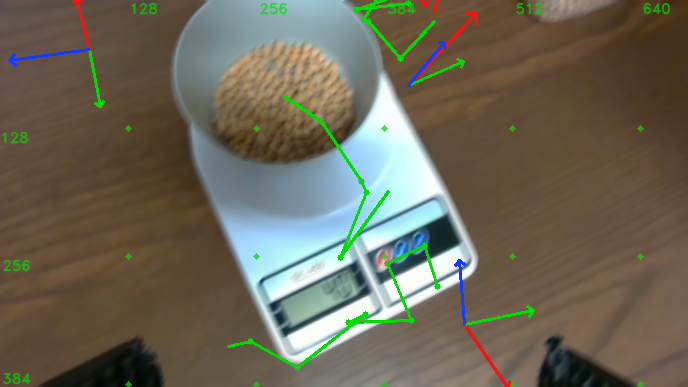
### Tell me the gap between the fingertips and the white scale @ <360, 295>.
187 millimeters

